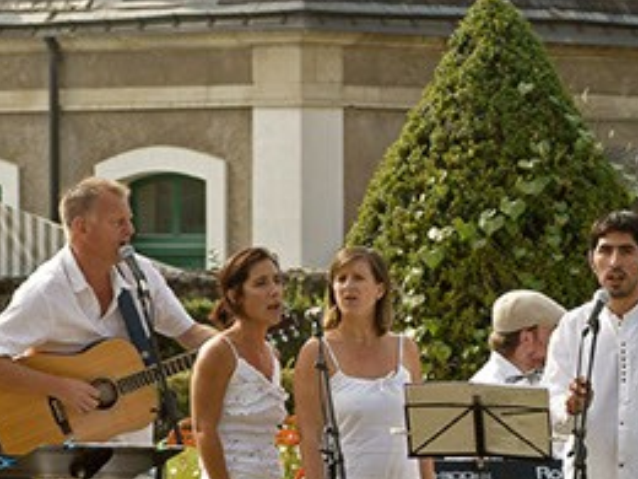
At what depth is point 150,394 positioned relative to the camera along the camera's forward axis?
40.8ft

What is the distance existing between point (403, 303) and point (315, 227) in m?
15.8

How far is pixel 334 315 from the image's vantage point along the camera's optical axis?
1154cm

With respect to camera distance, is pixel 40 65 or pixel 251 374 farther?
pixel 40 65

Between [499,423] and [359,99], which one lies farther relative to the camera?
[359,99]

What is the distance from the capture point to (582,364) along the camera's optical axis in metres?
11.4

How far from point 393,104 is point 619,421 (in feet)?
70.7

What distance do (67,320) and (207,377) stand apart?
132cm

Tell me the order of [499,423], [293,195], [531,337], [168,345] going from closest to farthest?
[499,423], [531,337], [168,345], [293,195]

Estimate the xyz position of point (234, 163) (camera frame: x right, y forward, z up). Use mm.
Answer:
(-802, 32825, 722)

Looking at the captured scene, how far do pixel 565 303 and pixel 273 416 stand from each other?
205 inches

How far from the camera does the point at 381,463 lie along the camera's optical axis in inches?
446

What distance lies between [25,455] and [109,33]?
2137 centimetres

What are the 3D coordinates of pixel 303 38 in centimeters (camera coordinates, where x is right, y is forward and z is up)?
(-15, 3212, 187)

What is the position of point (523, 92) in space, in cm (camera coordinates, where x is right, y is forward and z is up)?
(101, 1696, 72)

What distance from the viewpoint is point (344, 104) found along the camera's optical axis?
107 ft

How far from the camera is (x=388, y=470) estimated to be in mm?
11338

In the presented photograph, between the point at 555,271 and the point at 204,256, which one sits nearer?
the point at 555,271

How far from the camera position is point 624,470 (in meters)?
11.3

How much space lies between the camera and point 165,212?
3360cm

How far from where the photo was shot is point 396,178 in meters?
17.0

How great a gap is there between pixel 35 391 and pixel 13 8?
21187mm

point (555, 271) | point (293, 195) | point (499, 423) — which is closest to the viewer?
point (499, 423)
